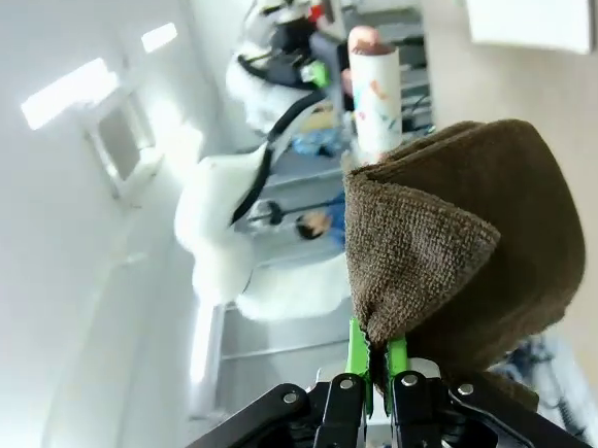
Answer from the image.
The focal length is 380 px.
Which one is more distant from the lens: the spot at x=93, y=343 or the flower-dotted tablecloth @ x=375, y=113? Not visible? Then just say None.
None

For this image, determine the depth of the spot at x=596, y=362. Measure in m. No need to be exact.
0.3m.

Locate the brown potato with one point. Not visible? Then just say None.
None

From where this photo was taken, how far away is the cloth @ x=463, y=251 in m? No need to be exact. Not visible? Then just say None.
0.1m.

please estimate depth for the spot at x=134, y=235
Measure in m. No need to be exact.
2.6m.

